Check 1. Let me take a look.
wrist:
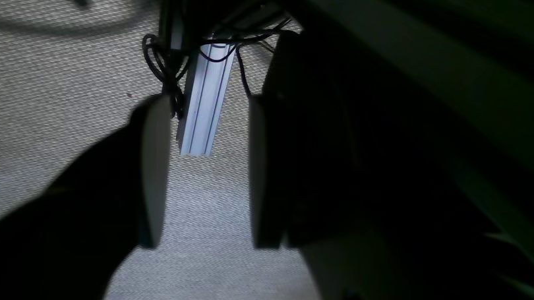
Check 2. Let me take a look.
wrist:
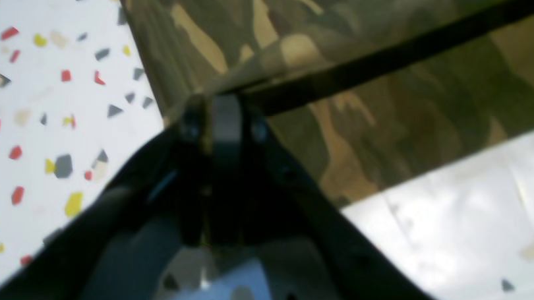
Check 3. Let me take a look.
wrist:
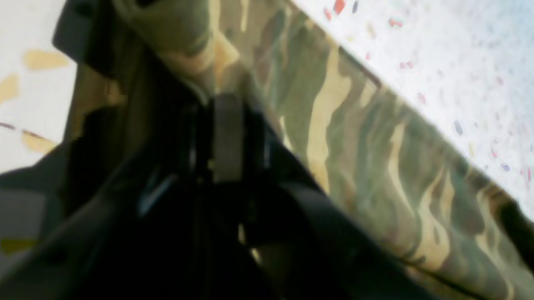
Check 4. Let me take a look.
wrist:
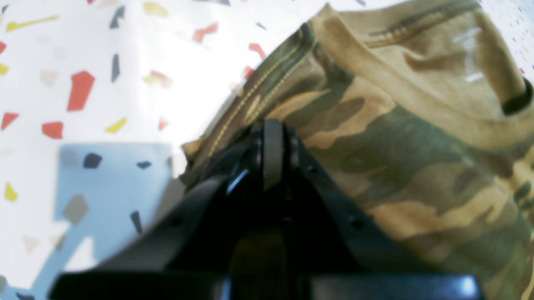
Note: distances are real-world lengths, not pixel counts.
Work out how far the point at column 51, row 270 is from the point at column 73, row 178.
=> 3.9 centimetres
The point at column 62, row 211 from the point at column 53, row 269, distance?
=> 2.4 centimetres
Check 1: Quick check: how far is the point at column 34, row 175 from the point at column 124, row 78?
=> 33.7 centimetres
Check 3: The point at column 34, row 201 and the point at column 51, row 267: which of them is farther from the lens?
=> the point at column 34, row 201
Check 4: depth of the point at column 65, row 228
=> 9.8 centimetres
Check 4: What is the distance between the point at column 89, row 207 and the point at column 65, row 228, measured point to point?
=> 1.2 centimetres
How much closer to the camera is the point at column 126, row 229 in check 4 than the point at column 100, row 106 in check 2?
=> 9.4 centimetres
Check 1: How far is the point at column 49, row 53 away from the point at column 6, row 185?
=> 36.3 centimetres
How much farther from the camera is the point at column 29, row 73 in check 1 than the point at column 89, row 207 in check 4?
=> 53.0 centimetres
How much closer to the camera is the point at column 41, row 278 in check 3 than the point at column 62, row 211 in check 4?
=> 4.4 centimetres
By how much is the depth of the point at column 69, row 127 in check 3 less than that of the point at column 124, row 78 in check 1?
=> 58.5 centimetres
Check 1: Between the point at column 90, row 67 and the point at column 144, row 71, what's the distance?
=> 10.5 centimetres
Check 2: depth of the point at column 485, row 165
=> 15.8 centimetres
